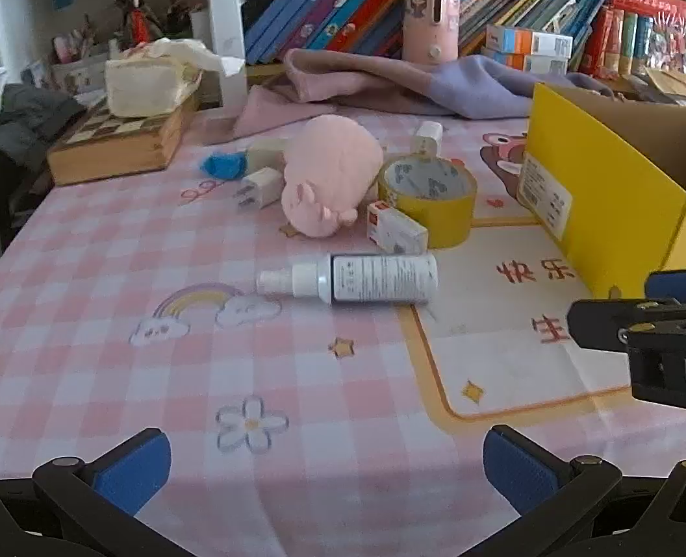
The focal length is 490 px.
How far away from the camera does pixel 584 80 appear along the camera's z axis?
2.213 ft

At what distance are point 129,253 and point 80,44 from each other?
0.625 m

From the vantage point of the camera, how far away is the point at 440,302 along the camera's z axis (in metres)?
0.334

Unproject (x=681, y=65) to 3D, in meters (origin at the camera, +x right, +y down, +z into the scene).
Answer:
(0.653, -0.426, 0.705)

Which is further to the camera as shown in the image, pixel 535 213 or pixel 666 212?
pixel 535 213

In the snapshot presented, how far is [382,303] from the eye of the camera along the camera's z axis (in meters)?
0.335

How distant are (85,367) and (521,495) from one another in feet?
0.921

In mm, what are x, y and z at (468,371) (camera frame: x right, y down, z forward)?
(77, 55, 285)

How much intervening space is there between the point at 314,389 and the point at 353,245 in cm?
14.9

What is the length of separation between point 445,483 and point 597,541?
0.194 metres

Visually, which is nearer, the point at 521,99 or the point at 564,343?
the point at 564,343

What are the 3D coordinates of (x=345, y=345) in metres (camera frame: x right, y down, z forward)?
(0.002, 0.042, 0.302)

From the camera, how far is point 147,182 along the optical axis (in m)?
0.493

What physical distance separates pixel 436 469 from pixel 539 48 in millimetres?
718

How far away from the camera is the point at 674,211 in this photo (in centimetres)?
24.0

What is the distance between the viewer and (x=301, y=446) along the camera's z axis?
9.62 inches

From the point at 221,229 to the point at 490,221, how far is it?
23.8cm

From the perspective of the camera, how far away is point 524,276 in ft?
1.177

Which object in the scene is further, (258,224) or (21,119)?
(21,119)

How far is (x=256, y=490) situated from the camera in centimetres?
23.1

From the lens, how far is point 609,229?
12.34 inches

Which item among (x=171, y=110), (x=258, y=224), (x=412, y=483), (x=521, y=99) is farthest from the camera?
(x=521, y=99)

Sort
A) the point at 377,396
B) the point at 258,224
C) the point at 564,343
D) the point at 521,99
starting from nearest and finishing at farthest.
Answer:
the point at 377,396
the point at 564,343
the point at 258,224
the point at 521,99
